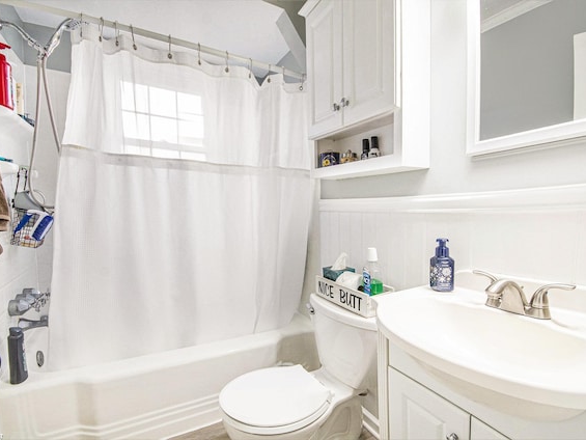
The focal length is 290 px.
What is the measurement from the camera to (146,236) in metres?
1.54

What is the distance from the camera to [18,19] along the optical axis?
179 centimetres

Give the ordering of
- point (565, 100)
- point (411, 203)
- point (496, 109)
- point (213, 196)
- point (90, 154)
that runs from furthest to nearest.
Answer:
point (213, 196) → point (90, 154) → point (411, 203) → point (496, 109) → point (565, 100)

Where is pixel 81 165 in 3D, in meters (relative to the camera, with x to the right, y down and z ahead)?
(-1.01, -0.26, 1.38)

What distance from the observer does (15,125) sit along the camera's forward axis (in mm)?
1393

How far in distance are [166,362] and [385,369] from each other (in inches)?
45.1

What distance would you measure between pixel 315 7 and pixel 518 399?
163 centimetres

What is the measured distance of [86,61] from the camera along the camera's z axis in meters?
1.37

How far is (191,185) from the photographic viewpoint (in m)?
1.61

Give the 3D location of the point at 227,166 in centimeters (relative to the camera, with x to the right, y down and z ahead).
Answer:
(-38, -31, 169)

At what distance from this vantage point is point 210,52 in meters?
1.61

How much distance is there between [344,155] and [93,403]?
5.44ft

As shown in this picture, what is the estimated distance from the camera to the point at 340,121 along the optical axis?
1.29 meters

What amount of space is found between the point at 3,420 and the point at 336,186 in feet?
5.99

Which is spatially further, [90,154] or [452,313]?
[90,154]

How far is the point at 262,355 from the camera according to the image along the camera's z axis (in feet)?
5.53

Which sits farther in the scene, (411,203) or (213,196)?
(213,196)

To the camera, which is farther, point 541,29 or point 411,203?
point 411,203

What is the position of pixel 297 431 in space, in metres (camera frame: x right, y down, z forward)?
(0.01, 0.74, 1.01)

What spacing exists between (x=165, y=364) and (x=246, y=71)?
1656 millimetres

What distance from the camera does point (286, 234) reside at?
185 cm

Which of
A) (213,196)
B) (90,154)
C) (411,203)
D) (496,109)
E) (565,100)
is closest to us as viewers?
(565,100)

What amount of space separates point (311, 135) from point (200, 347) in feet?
4.31
